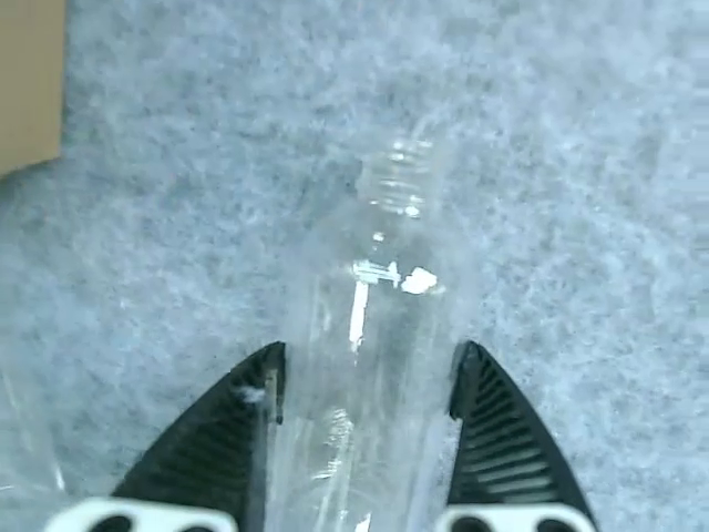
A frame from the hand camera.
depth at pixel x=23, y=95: 4.0 in
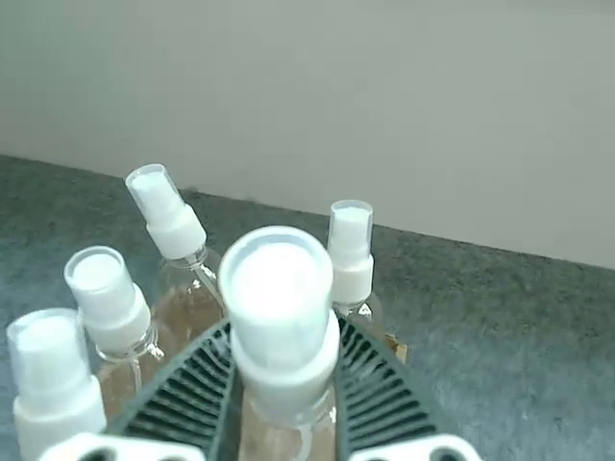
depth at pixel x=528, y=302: 13.3 in
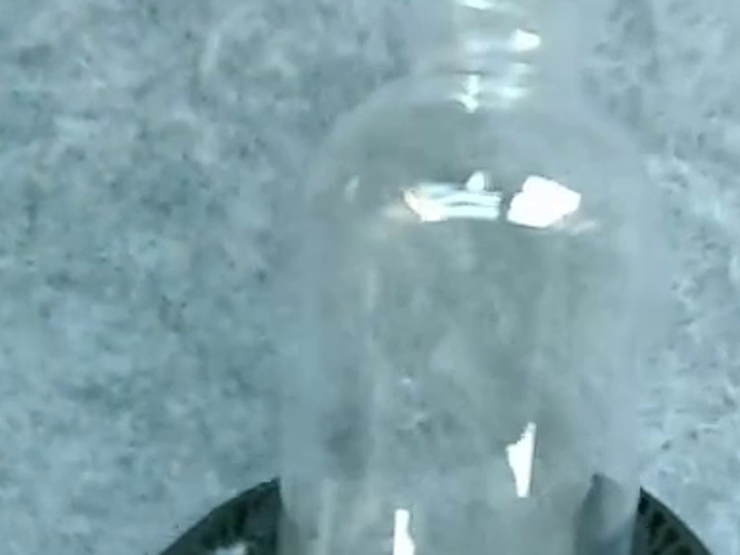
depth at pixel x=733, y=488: 4.8 in
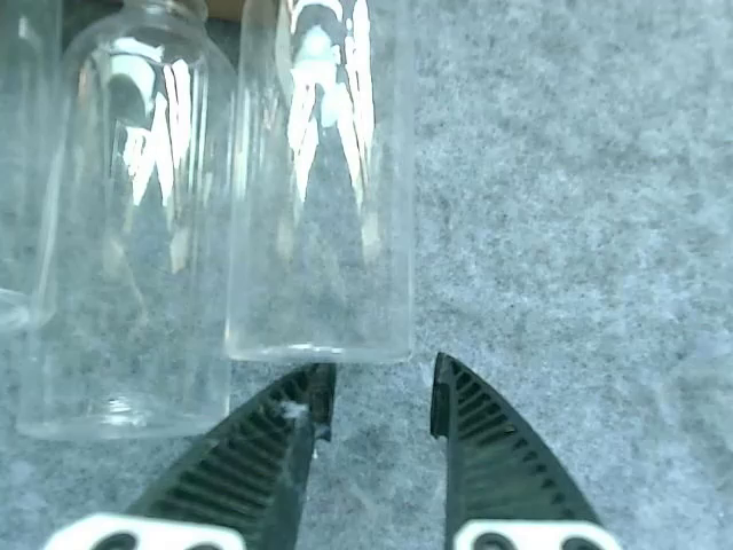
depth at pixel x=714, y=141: 5.7 in
